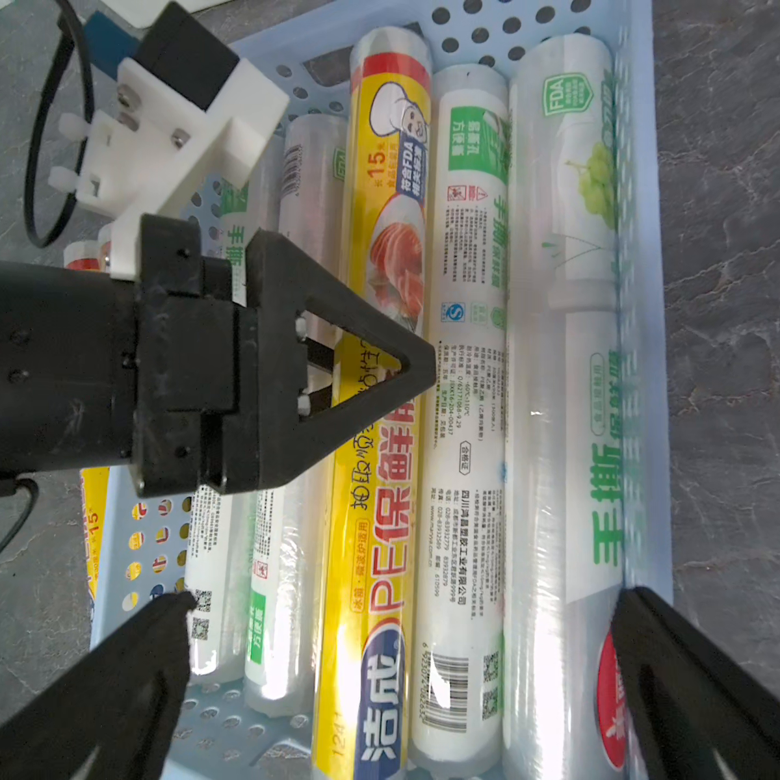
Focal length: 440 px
For this frame, decide whether the end effector is aligned with the plastic wrap at <457, 629> to within 3.6 centimeters.
no

Quick check: fingertips to the plastic wrap at <457, 629>, along the approach axis, how far? [cm] Tell me briefly.
Roughly 6.0 centimeters ahead of the tips.

How far should I advance the hand so its fingertips are level with the light-blue basket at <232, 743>? [cm] Tell me briefly.
Approx. 5.0 centimeters.

Horizontal and vertical move so the jaws point at the light-blue basket? [cm] Answer in a sentence.
The offset is 8.0 centimeters left and 14.8 centimeters down.

